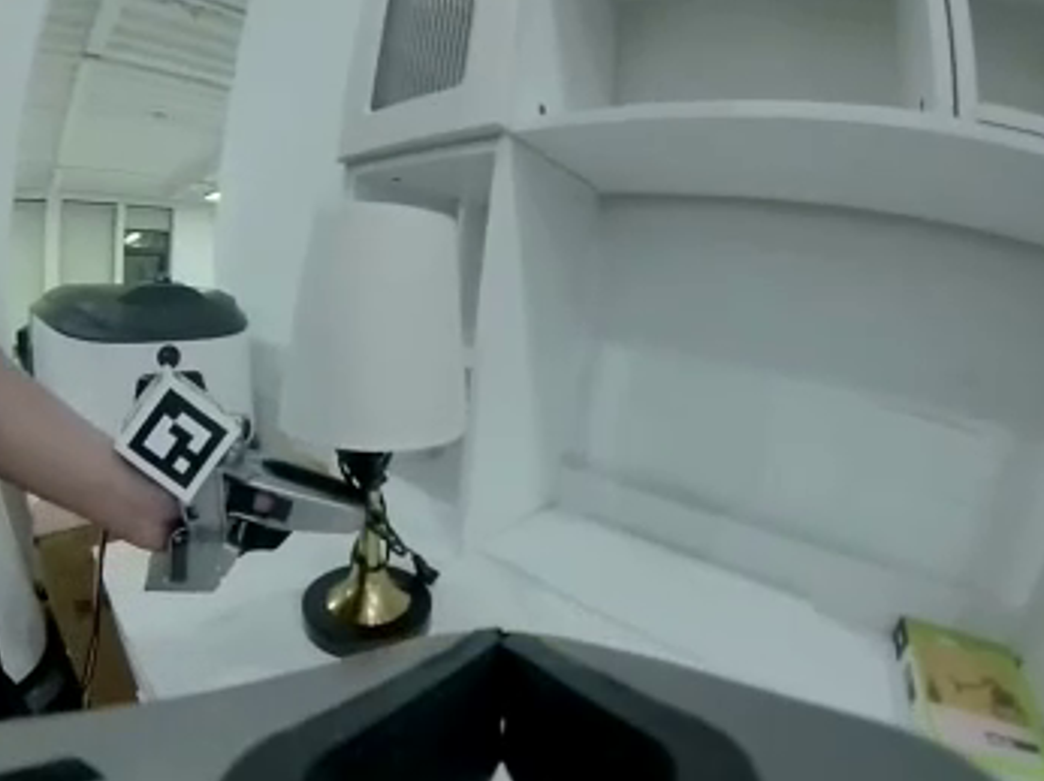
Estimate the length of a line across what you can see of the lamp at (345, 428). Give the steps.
Real size ≈ 14.1 cm
Opposite edges: (282, 428), (463, 428)
Size in pixels = 463 - 282 = 181 px
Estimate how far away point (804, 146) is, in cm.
32.1
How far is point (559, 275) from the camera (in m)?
0.587
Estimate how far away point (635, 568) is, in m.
0.561
